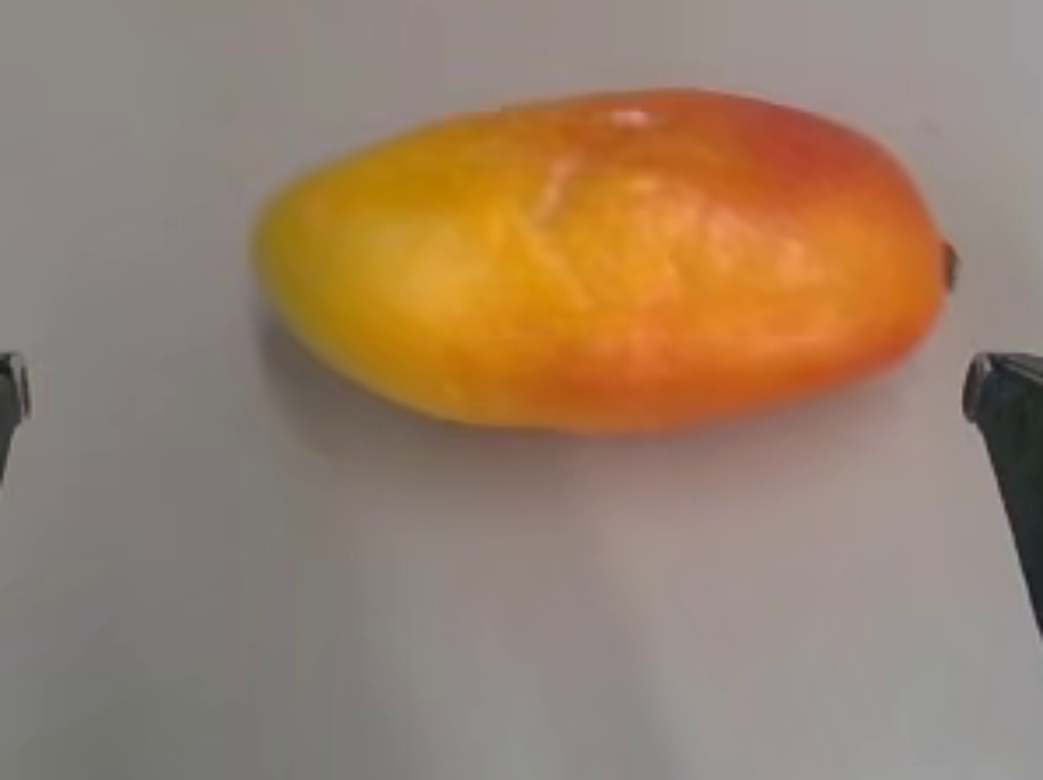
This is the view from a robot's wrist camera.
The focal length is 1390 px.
How long is the mango, measured along its longest visible side? Roughly is fine. -> It's 105 millimeters long.
Jaw opening for the mango? Roughly is fine. -> About 52 millimeters, judging by the image.
